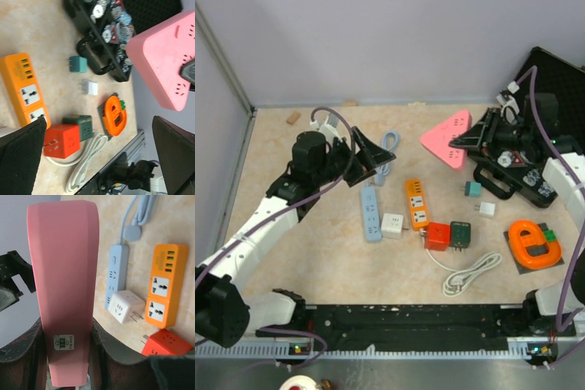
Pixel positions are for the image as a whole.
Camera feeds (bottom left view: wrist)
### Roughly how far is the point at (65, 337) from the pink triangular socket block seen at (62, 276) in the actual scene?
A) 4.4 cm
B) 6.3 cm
A

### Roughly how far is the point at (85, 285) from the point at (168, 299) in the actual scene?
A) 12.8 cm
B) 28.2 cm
B

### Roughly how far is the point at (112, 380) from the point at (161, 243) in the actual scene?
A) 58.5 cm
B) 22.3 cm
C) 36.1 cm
C

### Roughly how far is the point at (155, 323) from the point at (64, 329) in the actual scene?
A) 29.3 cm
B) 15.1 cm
A

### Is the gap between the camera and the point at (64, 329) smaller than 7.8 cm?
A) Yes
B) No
B

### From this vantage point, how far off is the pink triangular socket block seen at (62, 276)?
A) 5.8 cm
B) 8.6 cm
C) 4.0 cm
B

